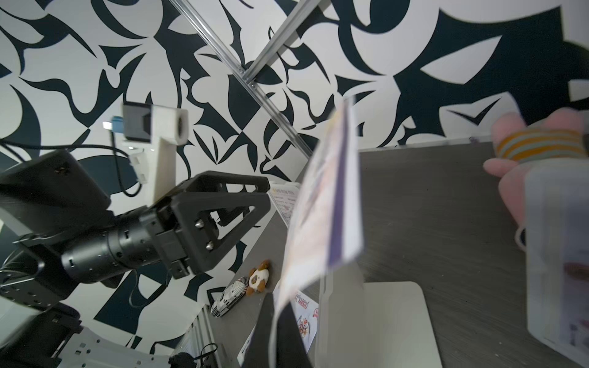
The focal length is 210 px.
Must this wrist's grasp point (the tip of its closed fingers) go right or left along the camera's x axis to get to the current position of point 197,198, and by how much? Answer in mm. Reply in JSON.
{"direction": "left", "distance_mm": 72}

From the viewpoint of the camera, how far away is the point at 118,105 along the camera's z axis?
62.6cm

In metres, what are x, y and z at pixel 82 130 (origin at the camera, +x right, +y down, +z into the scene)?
(-0.576, -0.147, 0.590)

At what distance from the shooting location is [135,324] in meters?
0.69

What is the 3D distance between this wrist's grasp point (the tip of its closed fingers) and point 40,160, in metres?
0.22

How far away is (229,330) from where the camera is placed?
612 millimetres

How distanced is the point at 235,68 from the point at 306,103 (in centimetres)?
29.7

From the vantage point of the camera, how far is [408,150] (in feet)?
1.77

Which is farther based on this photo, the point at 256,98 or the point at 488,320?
the point at 256,98

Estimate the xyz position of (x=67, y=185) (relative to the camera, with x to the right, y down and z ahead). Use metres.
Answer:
(-0.186, 0.000, 0.177)

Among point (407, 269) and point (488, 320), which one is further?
point (407, 269)

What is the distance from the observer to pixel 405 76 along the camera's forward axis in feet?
1.50

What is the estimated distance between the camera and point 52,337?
342 mm

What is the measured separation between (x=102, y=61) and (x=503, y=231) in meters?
1.00

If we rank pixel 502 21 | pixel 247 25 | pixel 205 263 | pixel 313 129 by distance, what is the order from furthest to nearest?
pixel 313 129 > pixel 247 25 > pixel 502 21 > pixel 205 263

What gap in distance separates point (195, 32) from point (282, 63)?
34.3 centimetres

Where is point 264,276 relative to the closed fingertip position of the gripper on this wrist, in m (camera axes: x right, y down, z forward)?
(-0.054, 0.195, 0.499)

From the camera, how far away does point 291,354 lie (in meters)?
0.06

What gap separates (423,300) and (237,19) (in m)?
0.78

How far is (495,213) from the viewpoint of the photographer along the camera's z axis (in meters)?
0.33

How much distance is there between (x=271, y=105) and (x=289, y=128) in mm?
118

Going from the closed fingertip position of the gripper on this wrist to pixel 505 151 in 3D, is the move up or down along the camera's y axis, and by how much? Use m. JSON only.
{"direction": "up", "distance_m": 0.100}

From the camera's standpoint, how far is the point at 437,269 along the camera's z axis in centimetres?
33.6

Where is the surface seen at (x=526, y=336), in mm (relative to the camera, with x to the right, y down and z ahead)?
(282, 163, 238)

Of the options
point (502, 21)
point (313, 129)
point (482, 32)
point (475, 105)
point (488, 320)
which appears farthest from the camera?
point (313, 129)

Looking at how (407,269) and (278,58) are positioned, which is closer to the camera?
(407,269)
